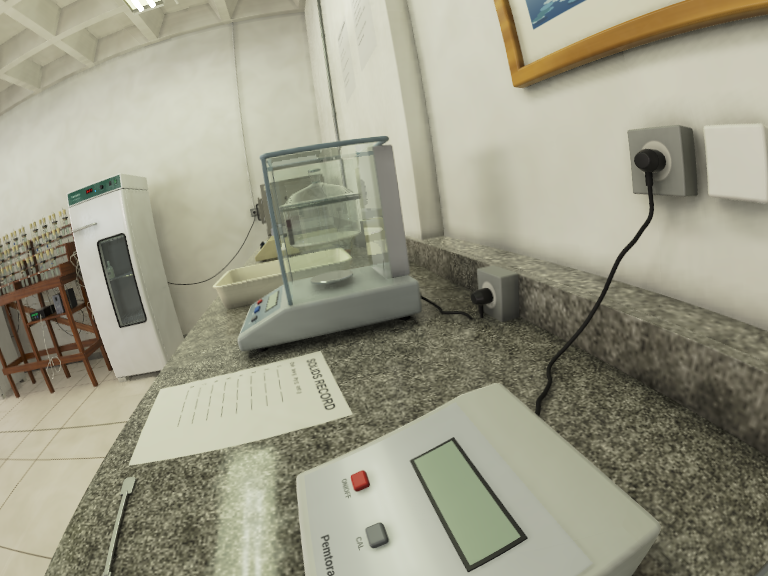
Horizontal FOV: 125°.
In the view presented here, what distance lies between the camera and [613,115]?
0.391 m

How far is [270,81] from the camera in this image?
3061 mm

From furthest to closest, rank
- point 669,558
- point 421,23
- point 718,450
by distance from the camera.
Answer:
point 421,23
point 718,450
point 669,558

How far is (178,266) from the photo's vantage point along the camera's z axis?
3.260 metres

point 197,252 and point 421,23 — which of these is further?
point 197,252

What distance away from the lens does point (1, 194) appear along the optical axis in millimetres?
2367

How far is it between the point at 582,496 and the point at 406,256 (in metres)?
0.560

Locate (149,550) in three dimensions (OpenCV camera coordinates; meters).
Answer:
(-0.208, 0.233, 0.201)

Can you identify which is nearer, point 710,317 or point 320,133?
point 710,317

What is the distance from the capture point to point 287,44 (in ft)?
9.824

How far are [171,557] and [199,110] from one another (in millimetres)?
3827

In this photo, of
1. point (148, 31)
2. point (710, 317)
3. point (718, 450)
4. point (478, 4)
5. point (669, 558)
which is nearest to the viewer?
point (669, 558)

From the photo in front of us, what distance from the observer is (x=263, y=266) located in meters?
1.175

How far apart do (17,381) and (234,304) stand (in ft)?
14.534

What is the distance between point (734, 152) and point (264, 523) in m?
0.574

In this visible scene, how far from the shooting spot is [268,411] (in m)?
0.425

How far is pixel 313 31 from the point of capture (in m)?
2.534

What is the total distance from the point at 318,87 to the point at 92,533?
3.389 m

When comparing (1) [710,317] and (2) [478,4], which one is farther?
(2) [478,4]

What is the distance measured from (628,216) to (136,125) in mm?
4113

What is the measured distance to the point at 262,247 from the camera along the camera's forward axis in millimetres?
1785

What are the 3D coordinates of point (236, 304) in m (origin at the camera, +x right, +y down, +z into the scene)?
(-0.416, 0.047, 0.934)

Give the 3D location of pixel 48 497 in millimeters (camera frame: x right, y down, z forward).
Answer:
(-1935, 1208, 1096)
